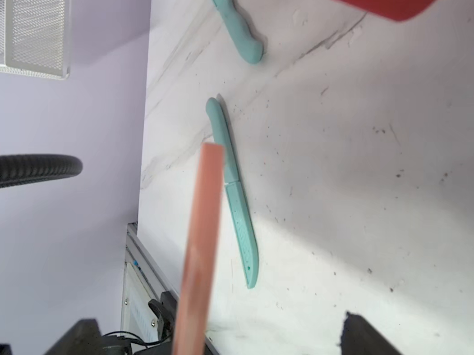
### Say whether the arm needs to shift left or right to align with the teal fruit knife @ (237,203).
right

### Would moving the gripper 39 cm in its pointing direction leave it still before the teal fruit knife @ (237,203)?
no

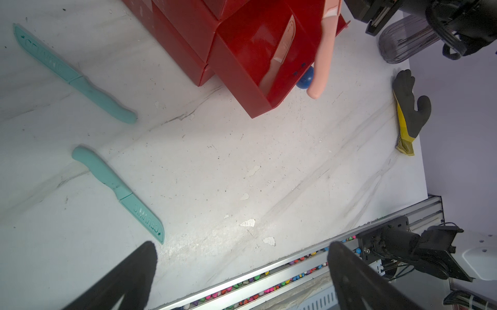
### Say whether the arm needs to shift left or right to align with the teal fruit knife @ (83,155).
left

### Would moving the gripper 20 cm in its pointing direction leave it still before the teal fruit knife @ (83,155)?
no

